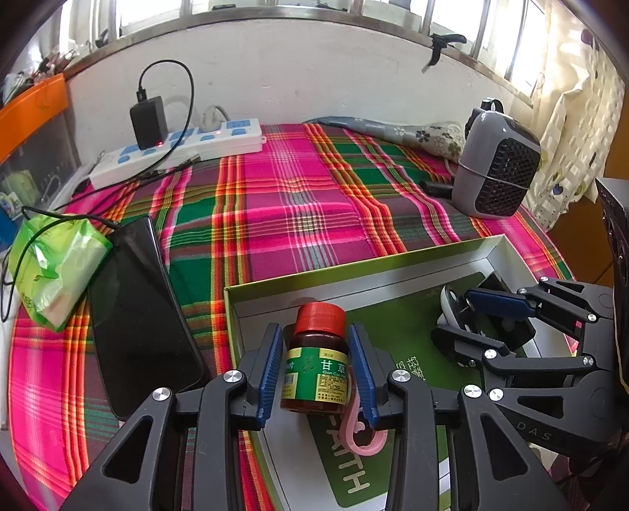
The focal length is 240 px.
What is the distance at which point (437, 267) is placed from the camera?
174 millimetres

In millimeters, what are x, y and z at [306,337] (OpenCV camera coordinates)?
(-3, 33, 112)

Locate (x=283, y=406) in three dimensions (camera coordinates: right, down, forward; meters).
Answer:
(-0.014, 0.064, 0.098)

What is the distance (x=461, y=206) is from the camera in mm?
230

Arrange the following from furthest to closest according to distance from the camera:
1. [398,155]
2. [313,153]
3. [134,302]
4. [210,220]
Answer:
1. [398,155]
2. [313,153]
3. [210,220]
4. [134,302]

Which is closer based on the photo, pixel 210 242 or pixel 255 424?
pixel 255 424

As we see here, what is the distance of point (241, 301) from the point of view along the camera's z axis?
129 millimetres

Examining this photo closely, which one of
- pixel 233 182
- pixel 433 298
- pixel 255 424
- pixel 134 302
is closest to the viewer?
pixel 255 424

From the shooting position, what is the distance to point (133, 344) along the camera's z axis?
0.377ft

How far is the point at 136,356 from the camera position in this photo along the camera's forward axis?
11.1 cm

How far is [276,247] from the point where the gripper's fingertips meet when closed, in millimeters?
77

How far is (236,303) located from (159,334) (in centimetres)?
5.6

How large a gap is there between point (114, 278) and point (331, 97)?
406 millimetres

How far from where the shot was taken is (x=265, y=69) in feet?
0.93

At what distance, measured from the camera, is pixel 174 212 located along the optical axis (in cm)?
19.7

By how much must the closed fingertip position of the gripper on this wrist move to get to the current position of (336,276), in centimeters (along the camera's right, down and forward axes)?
(1.3, -3.0, 0.8)

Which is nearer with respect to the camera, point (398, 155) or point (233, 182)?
point (233, 182)

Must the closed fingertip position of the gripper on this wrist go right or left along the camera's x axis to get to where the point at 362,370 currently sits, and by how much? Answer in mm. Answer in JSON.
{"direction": "right", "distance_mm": 19}

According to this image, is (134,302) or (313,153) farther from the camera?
(313,153)

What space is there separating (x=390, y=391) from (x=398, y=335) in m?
0.08

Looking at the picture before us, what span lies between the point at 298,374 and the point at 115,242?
0.19 meters

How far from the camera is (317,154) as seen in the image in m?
0.29

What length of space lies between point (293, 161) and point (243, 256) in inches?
6.05

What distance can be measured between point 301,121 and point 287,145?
11.5 cm

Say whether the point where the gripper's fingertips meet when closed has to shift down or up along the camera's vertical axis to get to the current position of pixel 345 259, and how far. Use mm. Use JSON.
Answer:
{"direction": "up", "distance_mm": 41}

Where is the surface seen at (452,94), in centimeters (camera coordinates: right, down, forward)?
(28.6, -35.7, 34.2)

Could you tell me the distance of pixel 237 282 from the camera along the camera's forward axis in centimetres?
16.0
